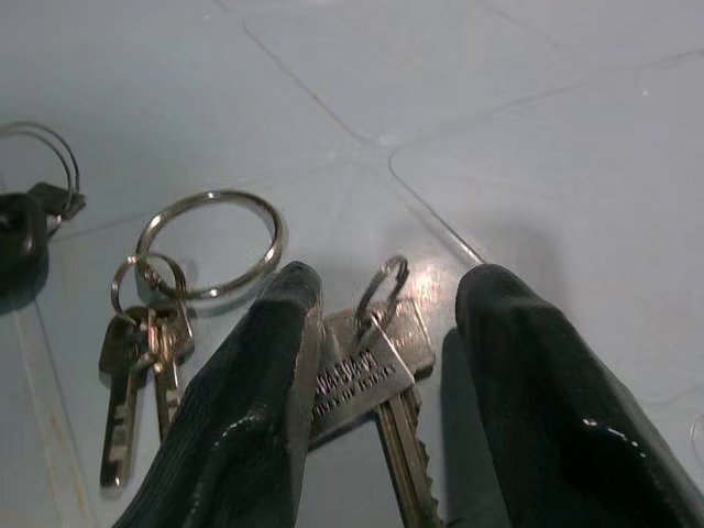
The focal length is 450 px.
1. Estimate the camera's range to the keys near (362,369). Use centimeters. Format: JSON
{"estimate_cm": 10}
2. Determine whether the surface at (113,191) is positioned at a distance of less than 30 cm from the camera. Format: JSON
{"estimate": true}
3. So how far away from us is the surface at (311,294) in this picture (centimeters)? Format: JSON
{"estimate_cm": 10}
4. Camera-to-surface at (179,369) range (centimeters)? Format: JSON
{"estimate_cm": 11}
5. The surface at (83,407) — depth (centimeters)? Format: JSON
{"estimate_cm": 10}
